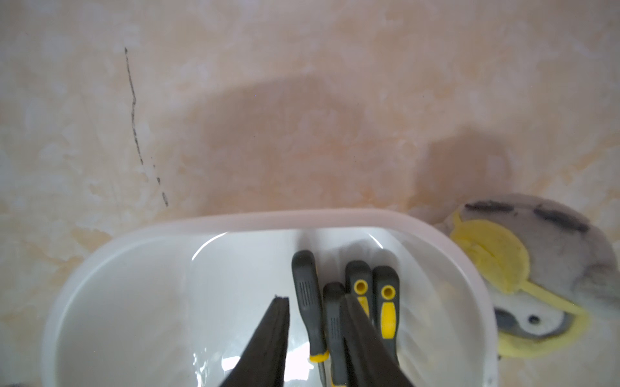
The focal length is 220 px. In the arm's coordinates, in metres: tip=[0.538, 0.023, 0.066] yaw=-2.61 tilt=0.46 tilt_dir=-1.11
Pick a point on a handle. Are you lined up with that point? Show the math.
Handle: pixel (304, 266)
Spot straight below the gripper: (310, 284)
Offset right in the picture ≈ -0.004 m
Offset up in the picture ≈ 0.009 m
Picture right, in the arm's axes = (cos(yaw), sin(yaw)) = (cos(-2.61), sin(-2.61)) = (-0.862, -0.507)
Picture up, in the arm's axes = (-sin(yaw), cos(yaw)) = (0.507, -0.862)
Move = offset right × picture right + offset up × picture up = -0.004 × (-0.862, -0.507) + 0.009 × (0.507, -0.862) = (0.008, -0.006) m
Goal = tip + move = (0.538, 0.023) + (0.008, -0.006) = (0.546, 0.017) m
Distance to move = √(0.008² + (-0.006)²) = 0.010 m
Lined up (within 0.02 m)? 0.010 < 0.02, so yes
